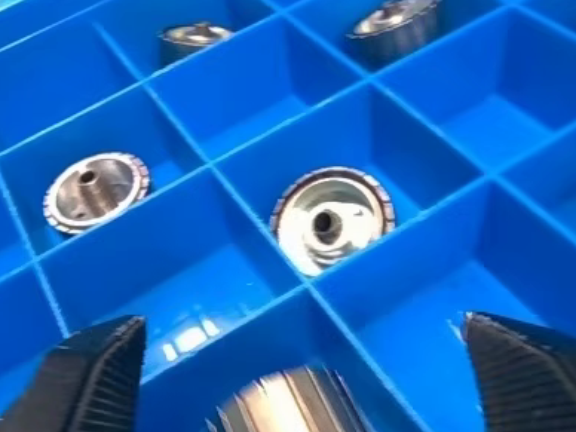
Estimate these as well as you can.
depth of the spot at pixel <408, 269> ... 16.2 cm
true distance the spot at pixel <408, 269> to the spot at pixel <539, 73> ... 8.6 cm
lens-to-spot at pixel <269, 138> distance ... 17.7 cm
